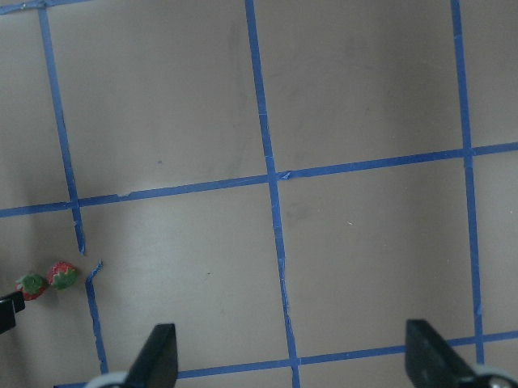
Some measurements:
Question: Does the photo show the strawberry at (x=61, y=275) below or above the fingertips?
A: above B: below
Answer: A

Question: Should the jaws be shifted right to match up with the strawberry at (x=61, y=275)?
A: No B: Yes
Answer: A

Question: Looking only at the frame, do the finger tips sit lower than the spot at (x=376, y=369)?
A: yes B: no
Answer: B

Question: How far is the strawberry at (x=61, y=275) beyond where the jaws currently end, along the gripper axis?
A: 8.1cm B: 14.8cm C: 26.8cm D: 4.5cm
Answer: C

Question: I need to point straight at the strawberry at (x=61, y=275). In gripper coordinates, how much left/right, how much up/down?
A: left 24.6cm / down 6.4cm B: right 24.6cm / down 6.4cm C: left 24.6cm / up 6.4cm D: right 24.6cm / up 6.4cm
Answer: A

